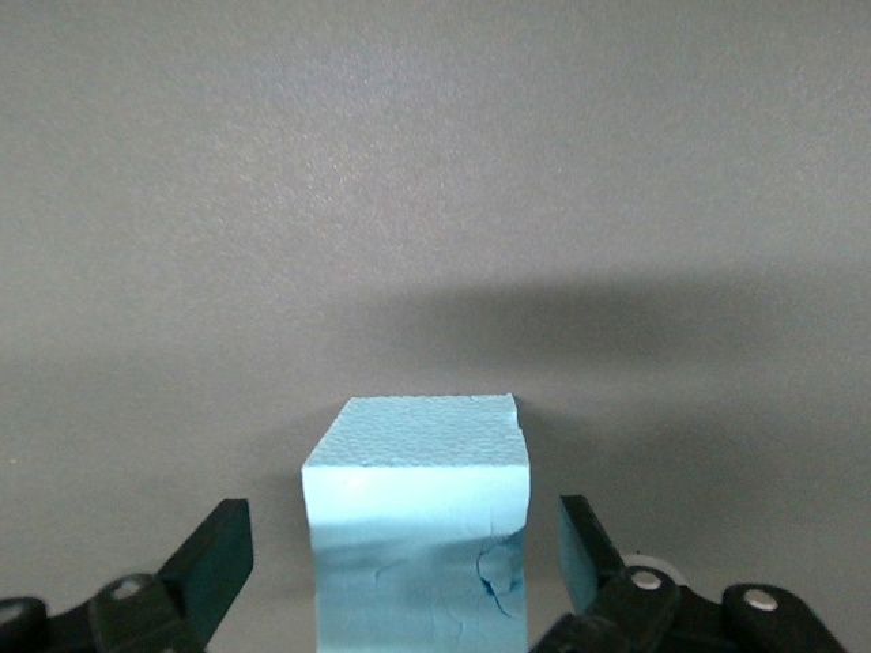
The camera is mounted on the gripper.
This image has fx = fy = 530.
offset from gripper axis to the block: Right 0 centimeters / up 3 centimeters
